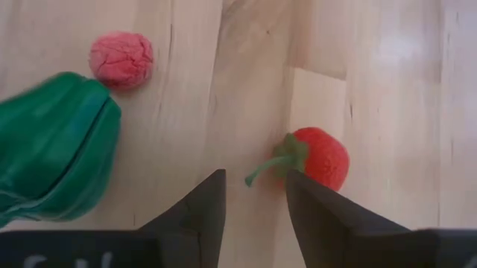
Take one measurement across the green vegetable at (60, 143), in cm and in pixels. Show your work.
Physical span ≈ 5.7 cm
Edges: (60, 73), (60, 221)
Apparent span = 221 − 73 = 148 px
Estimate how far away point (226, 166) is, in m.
0.138
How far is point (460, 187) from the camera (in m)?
0.193
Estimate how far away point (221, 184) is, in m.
0.090
